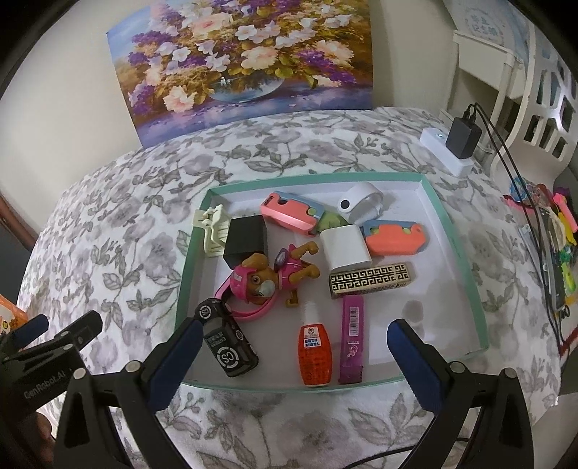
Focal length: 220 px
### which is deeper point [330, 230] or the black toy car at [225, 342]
point [330, 230]

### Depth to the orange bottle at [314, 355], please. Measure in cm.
16.5

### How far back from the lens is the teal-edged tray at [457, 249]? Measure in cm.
19.6

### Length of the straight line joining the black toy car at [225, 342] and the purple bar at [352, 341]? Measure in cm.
10.5

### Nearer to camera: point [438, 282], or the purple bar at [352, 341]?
purple bar at [352, 341]

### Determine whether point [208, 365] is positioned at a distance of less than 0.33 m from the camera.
Yes.

